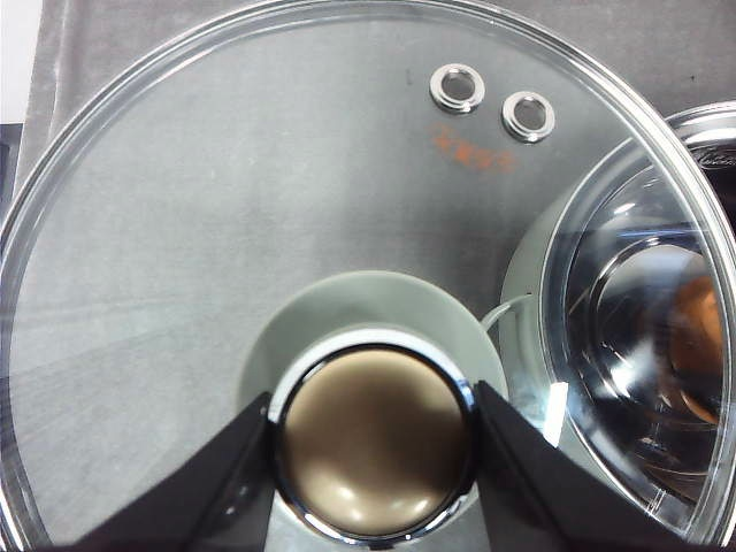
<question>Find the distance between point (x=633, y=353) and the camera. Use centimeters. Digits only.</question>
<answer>37.9</answer>
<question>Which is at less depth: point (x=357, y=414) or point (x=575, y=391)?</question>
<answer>point (x=357, y=414)</answer>
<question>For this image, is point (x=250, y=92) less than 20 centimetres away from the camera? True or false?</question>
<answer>False.</answer>
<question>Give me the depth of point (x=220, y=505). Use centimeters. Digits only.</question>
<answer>8.4</answer>
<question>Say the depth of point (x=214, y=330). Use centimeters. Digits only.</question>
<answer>44.2</answer>
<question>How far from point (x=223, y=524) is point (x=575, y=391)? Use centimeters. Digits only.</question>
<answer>23.1</answer>
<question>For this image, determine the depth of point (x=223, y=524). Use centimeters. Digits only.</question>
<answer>8.6</answer>
